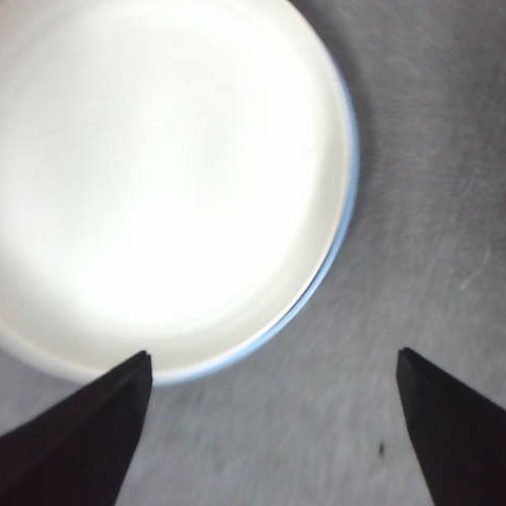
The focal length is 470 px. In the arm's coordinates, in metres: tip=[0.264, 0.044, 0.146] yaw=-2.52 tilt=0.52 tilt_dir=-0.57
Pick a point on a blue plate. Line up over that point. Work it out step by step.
Blue plate: pixel (348, 211)
Spot straight below the gripper: (322, 337)
Error right in the picture: about 0.014 m
Error up in the picture: about 0.060 m
Picture right, in the arm's axes = (cos(yaw), sin(yaw)) = (cos(-2.52), sin(-2.52)) = (-0.813, -0.582)
Picture up, in the arm's axes = (-sin(yaw), cos(yaw)) = (0.582, -0.813)
Move = error right * picture right + error up * picture up = 0.014 * (-0.813, -0.582) + 0.060 * (0.582, -0.813) = (0.024, -0.057) m
Goal = tip + move = (0.264, 0.044) + (0.024, -0.057) = (0.288, -0.013) m
Length of the move = sqrt(0.024^2 + (-0.057)^2) = 0.062 m
Lined up to begin with (within 0.02 m)? 0.062 >= 0.02, so no
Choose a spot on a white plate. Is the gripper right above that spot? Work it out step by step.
White plate: pixel (139, 178)
Spot straight below the gripper: (322, 337)
Error right in the picture: about -0.095 m
Error up in the picture: about 0.082 m
Picture right, in the arm's axes = (cos(yaw), sin(yaw)) = (cos(-2.52), sin(-2.52)) = (-0.813, -0.582)
Picture up, in the arm's axes = (-sin(yaw), cos(yaw)) = (0.582, -0.813)
Move = error right * picture right + error up * picture up = -0.095 * (-0.813, -0.582) + 0.082 * (0.582, -0.813) = (0.125, -0.011) m
Goal = tip + move = (0.264, 0.044) + (0.125, -0.011) = (0.389, 0.033) m
Length of the move = sqrt(0.125^2 + (-0.011)^2) = 0.125 m
Lined up (within 0.02 m)? 0.125 >= 0.02, so no
